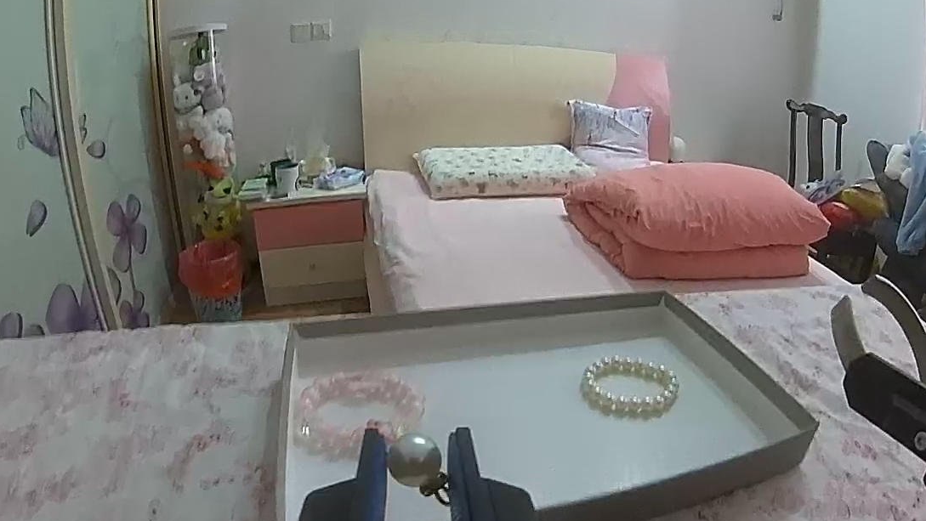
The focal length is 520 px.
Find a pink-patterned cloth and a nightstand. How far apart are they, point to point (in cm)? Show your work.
Pink-patterned cloth: at (43, 471), depth ≈ 27.8 cm
Nightstand: at (308, 237), depth ≈ 198.3 cm
Difference in the image plane ≈ 45.0 cm
Depth difference = 198.3 − 27.8 = 170.5 cm
Total distance = √(difference in the image plane² + depth difference²) = √(45.0² + 170.5²) = 176.3 cm
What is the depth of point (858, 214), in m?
1.65
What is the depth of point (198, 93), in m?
1.78
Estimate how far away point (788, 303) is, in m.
0.48
